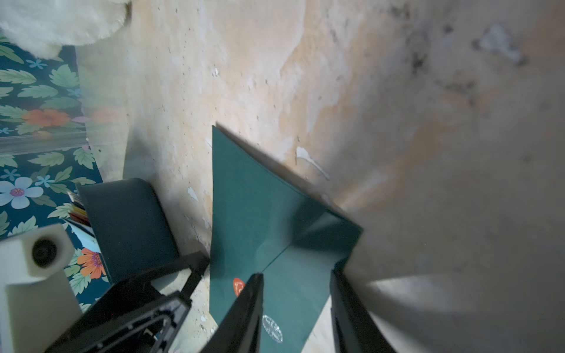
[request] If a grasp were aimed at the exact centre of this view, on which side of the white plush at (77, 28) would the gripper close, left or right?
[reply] right
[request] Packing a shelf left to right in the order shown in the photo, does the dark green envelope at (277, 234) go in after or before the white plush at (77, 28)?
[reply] after
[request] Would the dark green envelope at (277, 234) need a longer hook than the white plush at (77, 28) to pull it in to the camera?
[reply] no
